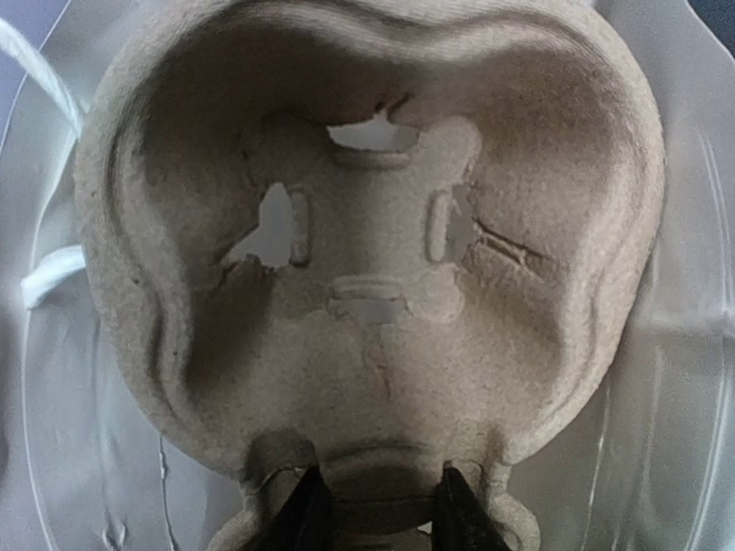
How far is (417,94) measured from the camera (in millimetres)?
69

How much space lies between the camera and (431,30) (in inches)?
1.93

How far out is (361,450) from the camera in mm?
78

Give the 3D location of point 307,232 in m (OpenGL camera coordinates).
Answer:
(-0.018, 0.014, -0.095)

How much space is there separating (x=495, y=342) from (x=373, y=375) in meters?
0.03

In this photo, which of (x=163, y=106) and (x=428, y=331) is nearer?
(x=163, y=106)

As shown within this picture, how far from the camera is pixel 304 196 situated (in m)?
0.09

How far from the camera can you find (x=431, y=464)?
3.15 inches

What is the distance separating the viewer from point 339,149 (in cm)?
8.9

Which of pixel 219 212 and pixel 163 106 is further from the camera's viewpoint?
pixel 219 212

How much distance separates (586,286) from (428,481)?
55mm

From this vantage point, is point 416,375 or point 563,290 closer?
point 563,290

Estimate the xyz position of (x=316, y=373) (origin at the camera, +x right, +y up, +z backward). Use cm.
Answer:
(-1.5, -2.1, -8.9)

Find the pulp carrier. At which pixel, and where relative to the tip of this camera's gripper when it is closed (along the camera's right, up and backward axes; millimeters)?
[368, 299], offset (-4, 50, -8)

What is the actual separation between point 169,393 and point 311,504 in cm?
3.8

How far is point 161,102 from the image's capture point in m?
0.05

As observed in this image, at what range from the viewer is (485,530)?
6.2 cm

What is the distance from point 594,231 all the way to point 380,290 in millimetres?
56
